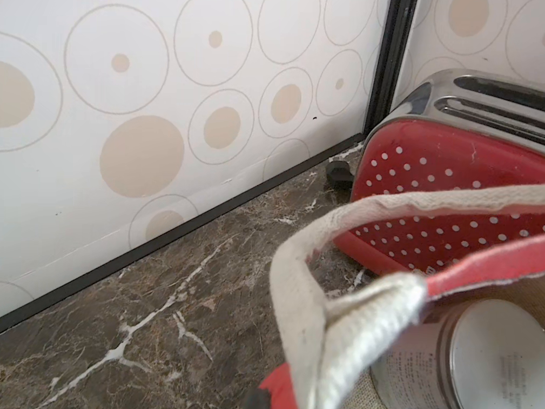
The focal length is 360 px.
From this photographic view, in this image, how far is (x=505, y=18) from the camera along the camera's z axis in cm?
47.6

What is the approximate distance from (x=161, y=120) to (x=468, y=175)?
33.5 centimetres

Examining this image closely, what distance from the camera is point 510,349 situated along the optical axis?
0.761ft

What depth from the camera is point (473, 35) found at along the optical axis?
51.6 centimetres

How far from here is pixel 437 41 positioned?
1.843 feet

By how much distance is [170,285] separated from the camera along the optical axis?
0.43 m

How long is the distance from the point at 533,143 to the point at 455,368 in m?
0.19

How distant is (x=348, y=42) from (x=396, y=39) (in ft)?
0.28

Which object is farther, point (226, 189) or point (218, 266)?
point (226, 189)

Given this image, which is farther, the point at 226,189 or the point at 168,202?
the point at 226,189

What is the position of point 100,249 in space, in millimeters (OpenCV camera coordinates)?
(-221, 55, 470)

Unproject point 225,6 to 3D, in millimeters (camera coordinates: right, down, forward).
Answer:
(-53, -210, 409)

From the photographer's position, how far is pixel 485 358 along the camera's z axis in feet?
0.75

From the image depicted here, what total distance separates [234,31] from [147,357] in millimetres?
355

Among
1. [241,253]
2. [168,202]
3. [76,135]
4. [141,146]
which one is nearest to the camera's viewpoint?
[76,135]

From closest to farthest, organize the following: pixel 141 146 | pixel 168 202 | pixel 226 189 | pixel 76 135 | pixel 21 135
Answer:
pixel 21 135
pixel 76 135
pixel 141 146
pixel 168 202
pixel 226 189

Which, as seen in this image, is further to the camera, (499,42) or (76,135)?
(499,42)

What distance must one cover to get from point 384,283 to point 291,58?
469 mm

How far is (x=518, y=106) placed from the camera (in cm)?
34.5

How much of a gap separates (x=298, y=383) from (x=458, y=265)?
0.208 feet

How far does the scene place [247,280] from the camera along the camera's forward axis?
1.435 ft

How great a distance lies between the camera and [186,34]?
39.8 centimetres

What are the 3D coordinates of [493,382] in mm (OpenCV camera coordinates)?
(136, 102, 221)
